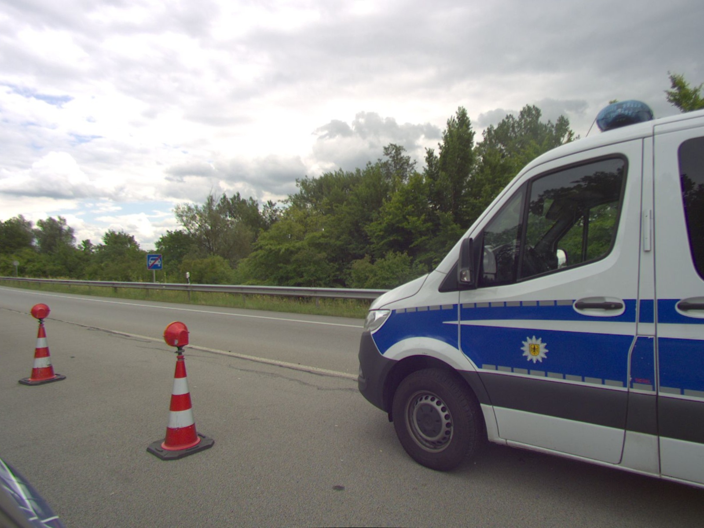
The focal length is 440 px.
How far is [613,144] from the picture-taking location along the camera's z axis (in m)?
2.51

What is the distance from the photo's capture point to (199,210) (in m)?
50.3

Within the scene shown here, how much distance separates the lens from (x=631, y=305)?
92.7 inches

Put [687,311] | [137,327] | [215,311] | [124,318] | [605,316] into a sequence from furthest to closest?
[215,311] → [124,318] → [137,327] → [605,316] → [687,311]

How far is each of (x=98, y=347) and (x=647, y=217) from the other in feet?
30.3

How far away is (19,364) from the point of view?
7.05 metres

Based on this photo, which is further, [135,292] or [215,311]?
[135,292]

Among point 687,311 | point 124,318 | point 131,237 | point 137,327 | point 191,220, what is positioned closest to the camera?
point 687,311

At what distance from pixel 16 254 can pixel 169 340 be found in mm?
80651

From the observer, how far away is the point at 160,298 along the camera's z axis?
21239mm

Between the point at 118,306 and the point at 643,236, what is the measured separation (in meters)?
19.4

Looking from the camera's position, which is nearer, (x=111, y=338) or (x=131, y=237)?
(x=111, y=338)

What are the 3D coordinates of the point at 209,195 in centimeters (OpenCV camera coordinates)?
(-1756, -826, 5451)

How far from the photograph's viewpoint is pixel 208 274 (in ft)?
91.8

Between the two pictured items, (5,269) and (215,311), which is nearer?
(215,311)

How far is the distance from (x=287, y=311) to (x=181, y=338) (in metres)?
5.20

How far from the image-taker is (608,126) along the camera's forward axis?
9.07ft

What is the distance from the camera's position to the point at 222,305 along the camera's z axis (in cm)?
1708

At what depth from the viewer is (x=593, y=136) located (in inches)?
102

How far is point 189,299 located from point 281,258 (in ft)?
15.3

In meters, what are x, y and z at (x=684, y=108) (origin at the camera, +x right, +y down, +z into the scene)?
(1.78, -0.81, 2.31)

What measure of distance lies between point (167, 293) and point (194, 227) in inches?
1158

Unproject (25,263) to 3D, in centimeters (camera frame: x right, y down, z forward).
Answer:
(-4757, -1, 6512)
